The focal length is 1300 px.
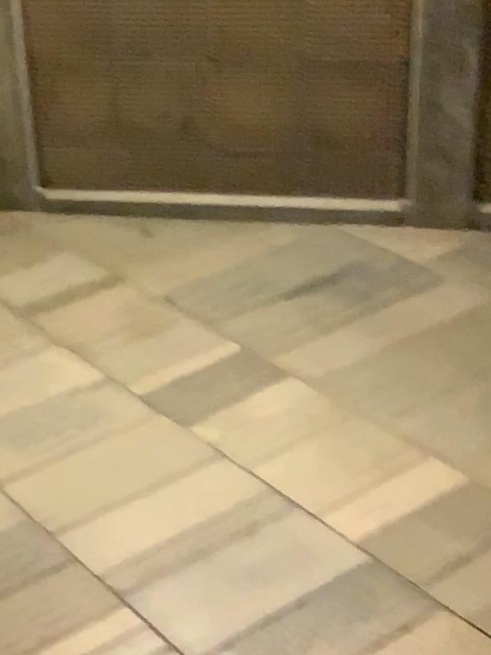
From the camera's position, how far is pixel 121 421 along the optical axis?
267 cm

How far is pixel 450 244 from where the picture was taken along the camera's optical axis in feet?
11.0

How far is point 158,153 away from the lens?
3558 mm

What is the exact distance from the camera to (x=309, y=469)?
2.51 metres

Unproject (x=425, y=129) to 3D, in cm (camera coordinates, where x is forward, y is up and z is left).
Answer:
(338, 51, -46)

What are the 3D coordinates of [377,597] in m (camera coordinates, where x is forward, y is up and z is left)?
(2.19, -0.45, -0.22)

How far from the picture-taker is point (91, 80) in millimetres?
3483

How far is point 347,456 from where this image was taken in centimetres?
254

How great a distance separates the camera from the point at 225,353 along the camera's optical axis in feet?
9.53

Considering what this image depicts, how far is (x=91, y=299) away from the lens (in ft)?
10.3

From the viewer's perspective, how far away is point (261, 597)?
2192 mm
